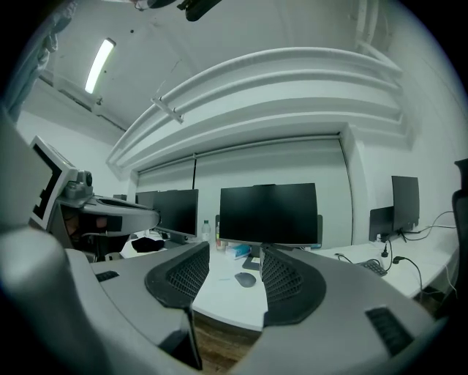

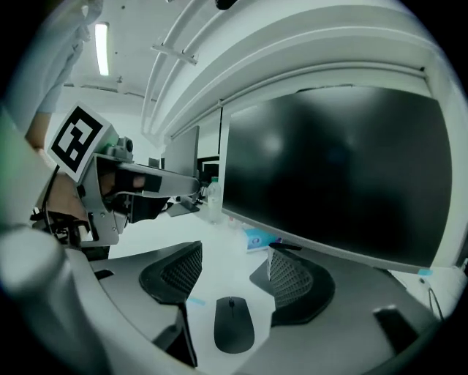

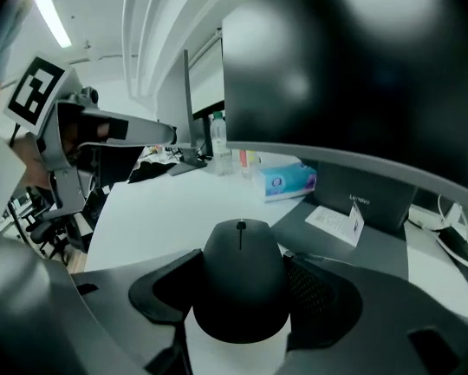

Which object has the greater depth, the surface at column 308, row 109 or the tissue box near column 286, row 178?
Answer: The tissue box near column 286, row 178.
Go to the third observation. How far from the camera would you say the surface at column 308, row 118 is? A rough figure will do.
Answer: 5 inches.
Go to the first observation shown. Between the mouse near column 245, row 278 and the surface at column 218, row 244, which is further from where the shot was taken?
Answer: The surface at column 218, row 244.
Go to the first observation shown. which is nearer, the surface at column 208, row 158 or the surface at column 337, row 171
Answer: The surface at column 337, row 171.
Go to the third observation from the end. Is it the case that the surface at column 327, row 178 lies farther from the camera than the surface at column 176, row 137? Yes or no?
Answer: No.
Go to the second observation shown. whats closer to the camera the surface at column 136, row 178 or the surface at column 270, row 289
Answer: The surface at column 136, row 178.
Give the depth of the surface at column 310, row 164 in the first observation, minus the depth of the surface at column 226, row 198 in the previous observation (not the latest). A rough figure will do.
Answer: 24 inches.
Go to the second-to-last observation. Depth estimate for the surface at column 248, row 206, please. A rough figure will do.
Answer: 11 inches.
